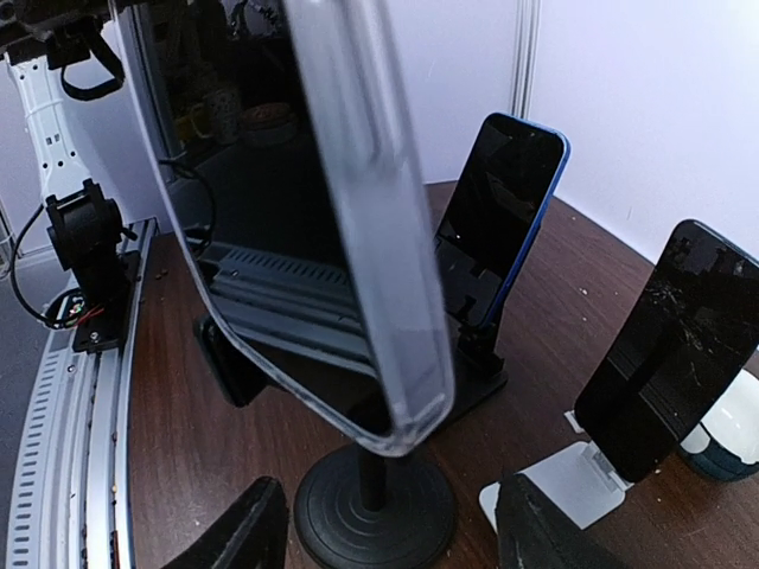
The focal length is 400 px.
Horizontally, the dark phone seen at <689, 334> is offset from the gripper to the right.
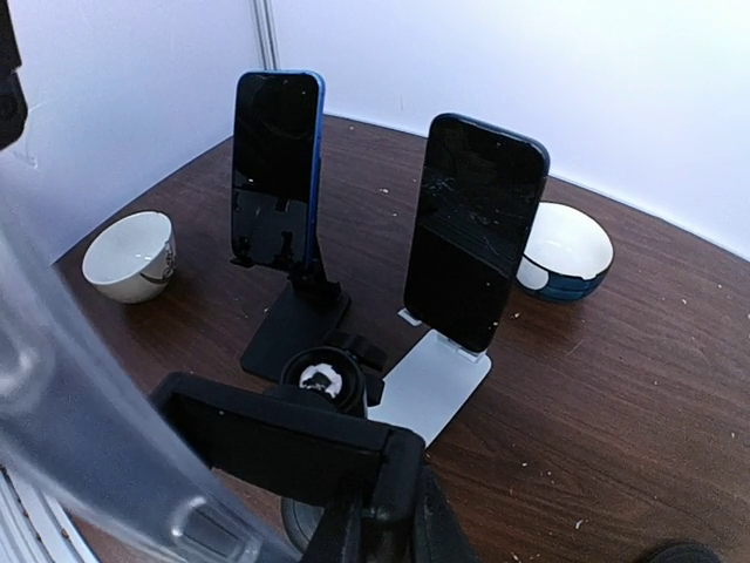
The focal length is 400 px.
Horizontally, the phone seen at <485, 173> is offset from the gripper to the right.
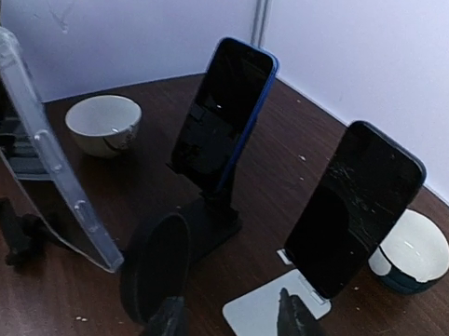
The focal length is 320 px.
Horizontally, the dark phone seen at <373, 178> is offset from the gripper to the right.
